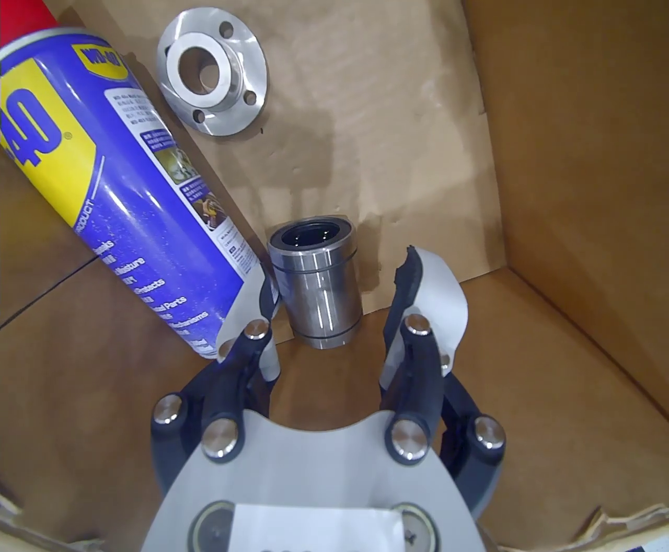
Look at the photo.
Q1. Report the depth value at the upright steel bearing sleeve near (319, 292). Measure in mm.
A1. 140 millimetres.

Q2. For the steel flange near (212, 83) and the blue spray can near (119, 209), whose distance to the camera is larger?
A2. The steel flange.

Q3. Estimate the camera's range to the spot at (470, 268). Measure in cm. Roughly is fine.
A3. 19 centimetres.

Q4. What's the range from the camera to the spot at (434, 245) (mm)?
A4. The depth is 177 millimetres.

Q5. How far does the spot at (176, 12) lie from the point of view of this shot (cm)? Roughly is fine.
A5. Estimated at 11 centimetres.

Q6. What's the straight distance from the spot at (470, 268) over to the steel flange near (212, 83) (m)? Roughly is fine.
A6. Around 0.20 metres, point to point.

